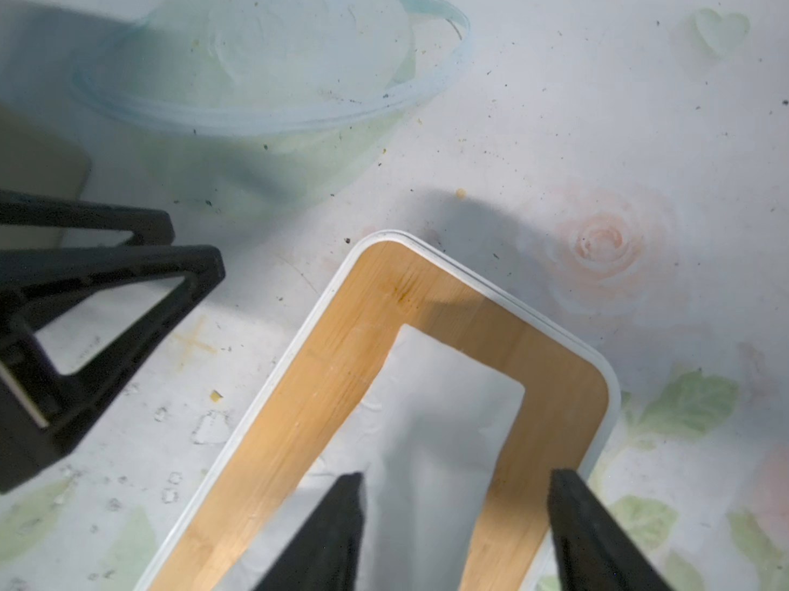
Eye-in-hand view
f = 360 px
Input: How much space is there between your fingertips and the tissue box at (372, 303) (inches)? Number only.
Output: 3.0
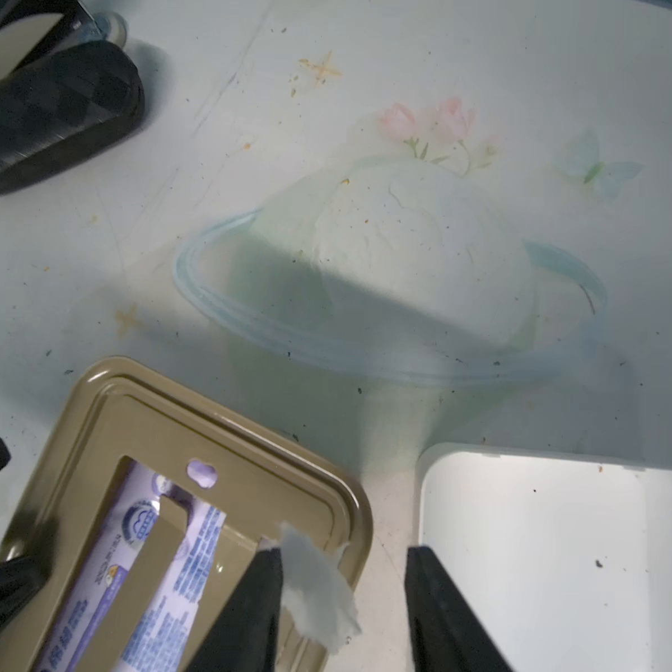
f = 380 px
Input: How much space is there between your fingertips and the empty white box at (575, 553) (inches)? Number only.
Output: 7.1
